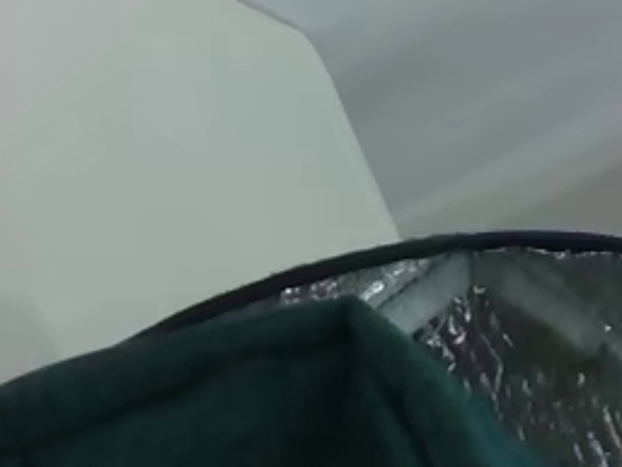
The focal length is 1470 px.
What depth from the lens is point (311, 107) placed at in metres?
0.813

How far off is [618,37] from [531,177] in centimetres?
33.3

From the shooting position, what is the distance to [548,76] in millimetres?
1112

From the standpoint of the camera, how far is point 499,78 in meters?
1.073

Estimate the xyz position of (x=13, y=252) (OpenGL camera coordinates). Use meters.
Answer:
(-0.090, -0.006, -0.446)

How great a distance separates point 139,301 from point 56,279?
0.165 feet

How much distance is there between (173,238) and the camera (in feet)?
1.844

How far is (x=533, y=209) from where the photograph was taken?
1473 millimetres

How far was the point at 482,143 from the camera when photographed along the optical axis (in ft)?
4.069

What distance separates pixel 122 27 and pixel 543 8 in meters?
0.415

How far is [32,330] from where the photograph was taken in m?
0.435

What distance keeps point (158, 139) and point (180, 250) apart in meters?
0.056

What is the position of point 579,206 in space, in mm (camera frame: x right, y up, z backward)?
(264, 26, -1465)

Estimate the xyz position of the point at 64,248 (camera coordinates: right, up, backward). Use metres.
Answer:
(-0.080, -0.005, -0.479)

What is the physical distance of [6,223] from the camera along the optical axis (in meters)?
0.451

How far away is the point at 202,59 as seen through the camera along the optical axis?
68.6 centimetres
